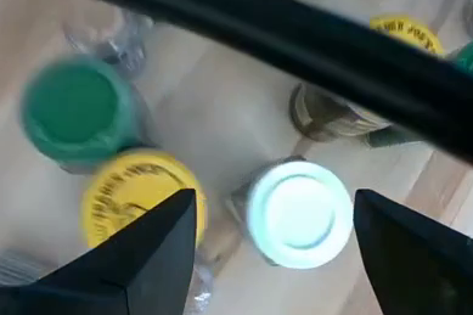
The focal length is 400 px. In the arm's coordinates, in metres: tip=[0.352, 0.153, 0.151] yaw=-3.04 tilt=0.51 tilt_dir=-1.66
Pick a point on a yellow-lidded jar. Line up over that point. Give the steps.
Yellow-lidded jar: at (142, 176)
Where the gripper would land: (251, 202)
Error right in the picture ≈ -0.044 m
Error up in the picture ≈ 0.010 m
Picture right, in the arm's axes = (cos(yaw), sin(yaw)) = (cos(-3.04), sin(-3.04)) = (-0.995, -0.101)
Picture up, in the arm's axes = (-sin(yaw), cos(yaw)) = (0.101, -0.995)
Move = error right × picture right + error up × picture up = -0.044 × (-0.995, -0.101) + 0.010 × (0.101, -0.995) = (0.045, -0.006) m
New position = tip + move = (0.352, 0.153) + (0.045, -0.006) = (0.397, 0.147) m
Length of the move = √(0.045² + (-0.006)²) = 0.045 m
Already lined up (within 0.02 m)? 0.045 ≥ 0.02, so no
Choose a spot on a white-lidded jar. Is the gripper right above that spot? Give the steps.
White-lidded jar: at (291, 204)
Where the gripper would land: (251, 202)
Error right in the picture ≈ 0.016 m
Error up in the picture ≈ -0.001 m
Picture right, in the arm's axes = (cos(yaw), sin(yaw)) = (cos(-3.04), sin(-3.04)) = (-0.995, -0.101)
Picture up, in the arm's axes = (-sin(yaw), cos(yaw)) = (0.101, -0.995)
Move = error right × picture right + error up × picture up = 0.016 × (-0.995, -0.101) + (-0.001) × (0.101, -0.995) = (-0.016, -0.001) m
New position = tip + move = (0.352, 0.153) + (-0.016, -0.001) = (0.336, 0.152) m
Length of the move = √((-0.016)² + (-0.001)²) = 0.016 m
Lined up (within 0.02 m)? 0.016 < 0.02, so yes
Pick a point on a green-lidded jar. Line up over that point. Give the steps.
Green-lidded jar: at (80, 113)
Where the gripper would land: (251, 202)
Error right in the picture ≈ -0.071 m
Error up in the picture ≈ 0.035 m
Picture right, in the arm's axes = (cos(yaw), sin(yaw)) = (cos(-3.04), sin(-3.04)) = (-0.995, -0.101)
Picture up, in the arm's axes = (-sin(yaw), cos(yaw)) = (0.101, -0.995)
Move = error right × picture right + error up × picture up = -0.071 × (-0.995, -0.101) + 0.035 × (0.101, -0.995) = (0.074, -0.028) m
New position = tip + move = (0.352, 0.153) + (0.074, -0.028) = (0.426, 0.125) m
Length of the move = √(0.074² + (-0.028)²) = 0.079 m
Already lined up (within 0.02 m)? 0.079 ≥ 0.02, so no
